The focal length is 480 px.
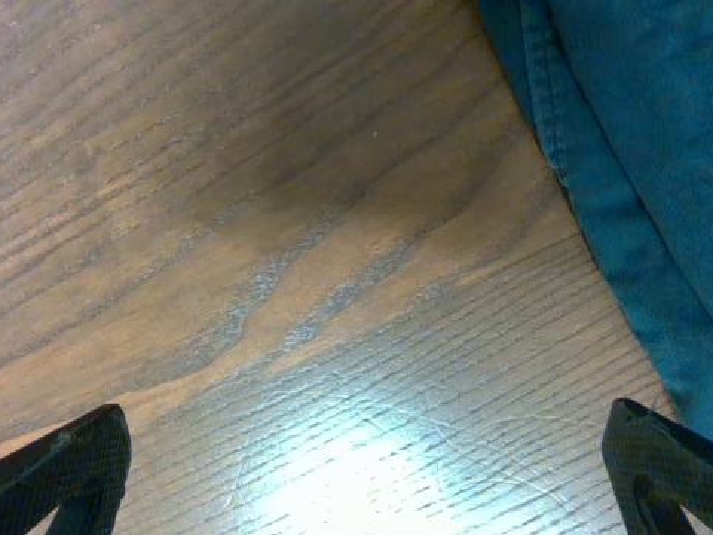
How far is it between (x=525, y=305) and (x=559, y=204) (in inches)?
1.42

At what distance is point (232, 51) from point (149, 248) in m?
0.078

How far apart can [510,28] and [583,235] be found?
2.88 inches

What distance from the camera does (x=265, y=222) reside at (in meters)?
0.174

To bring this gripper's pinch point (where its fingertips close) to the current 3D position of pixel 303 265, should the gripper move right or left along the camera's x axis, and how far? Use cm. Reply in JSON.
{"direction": "left", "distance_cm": 2.0}

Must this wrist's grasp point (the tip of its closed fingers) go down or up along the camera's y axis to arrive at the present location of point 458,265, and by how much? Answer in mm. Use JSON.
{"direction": "up", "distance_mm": 35}

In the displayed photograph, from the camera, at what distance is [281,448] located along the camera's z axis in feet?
0.584

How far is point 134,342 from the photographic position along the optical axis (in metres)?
0.183

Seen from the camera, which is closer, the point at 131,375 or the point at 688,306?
the point at 688,306

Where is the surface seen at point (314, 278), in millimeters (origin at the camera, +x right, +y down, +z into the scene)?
(-15, 4, 173)

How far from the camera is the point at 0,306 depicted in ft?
0.620

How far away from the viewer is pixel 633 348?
0.161 metres

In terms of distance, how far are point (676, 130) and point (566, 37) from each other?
4.6 cm

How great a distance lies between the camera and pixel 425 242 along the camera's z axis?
0.549 ft

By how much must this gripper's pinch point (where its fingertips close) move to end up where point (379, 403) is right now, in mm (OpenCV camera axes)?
(7, 14, 78)

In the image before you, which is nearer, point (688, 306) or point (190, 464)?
point (688, 306)

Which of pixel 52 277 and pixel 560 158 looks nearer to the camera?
pixel 560 158

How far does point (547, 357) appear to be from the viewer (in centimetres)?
16.4

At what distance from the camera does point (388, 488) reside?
6.84 inches

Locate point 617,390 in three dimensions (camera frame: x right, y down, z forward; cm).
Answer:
(8.9, 4.2, 16.2)

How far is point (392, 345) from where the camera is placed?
171 mm

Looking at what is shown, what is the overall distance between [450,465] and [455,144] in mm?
113

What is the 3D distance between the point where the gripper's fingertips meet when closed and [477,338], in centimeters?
8.4

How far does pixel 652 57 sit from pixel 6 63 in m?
0.231

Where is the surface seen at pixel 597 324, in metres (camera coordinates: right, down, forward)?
(0.082, 0.019, 0.162)
